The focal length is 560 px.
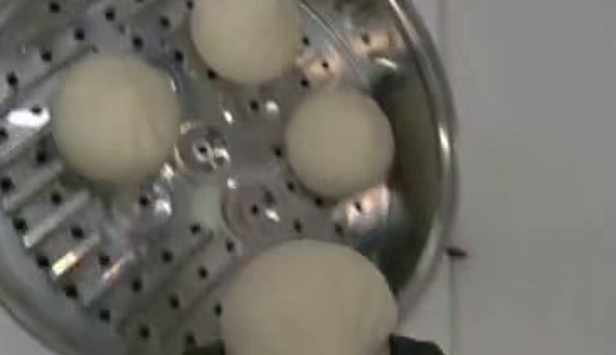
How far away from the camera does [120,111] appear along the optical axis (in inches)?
11.91

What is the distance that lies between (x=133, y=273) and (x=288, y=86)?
0.551ft

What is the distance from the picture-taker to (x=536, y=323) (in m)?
0.564

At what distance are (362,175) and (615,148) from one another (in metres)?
0.422

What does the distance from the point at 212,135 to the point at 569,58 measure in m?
0.470

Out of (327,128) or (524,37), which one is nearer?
(327,128)

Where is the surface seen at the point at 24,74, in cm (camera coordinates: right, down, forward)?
(-16.8, -6.0, 32.5)

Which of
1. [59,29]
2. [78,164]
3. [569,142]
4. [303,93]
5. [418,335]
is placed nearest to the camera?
[78,164]

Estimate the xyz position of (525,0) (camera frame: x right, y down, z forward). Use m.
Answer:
(0.243, -0.196, 0.647)

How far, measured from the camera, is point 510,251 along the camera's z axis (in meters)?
0.580

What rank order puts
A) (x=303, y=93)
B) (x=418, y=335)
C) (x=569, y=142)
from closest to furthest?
(x=303, y=93)
(x=418, y=335)
(x=569, y=142)

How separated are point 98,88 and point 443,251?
0.723ft

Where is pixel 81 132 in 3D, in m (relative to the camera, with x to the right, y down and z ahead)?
(-0.124, -0.025, 0.301)

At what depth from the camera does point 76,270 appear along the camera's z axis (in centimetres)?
30.8

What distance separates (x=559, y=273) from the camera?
59.0 cm

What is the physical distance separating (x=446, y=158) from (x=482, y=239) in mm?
250

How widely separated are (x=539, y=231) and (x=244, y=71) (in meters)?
0.383

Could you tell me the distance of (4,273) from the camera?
0.923 ft

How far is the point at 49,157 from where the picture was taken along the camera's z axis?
0.318m

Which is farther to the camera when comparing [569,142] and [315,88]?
[569,142]

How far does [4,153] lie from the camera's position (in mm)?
307

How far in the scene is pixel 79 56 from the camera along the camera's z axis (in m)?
0.343

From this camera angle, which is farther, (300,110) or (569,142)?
(569,142)
